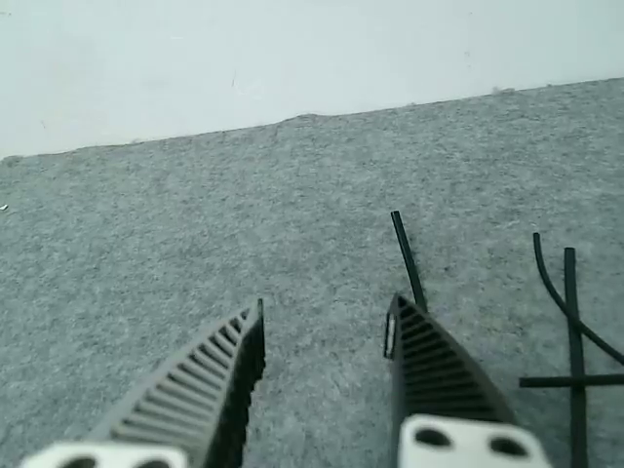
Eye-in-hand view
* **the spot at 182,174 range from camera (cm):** 42
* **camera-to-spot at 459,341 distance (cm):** 23
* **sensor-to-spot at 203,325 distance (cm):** 27
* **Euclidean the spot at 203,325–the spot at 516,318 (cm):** 18
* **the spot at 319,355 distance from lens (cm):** 24
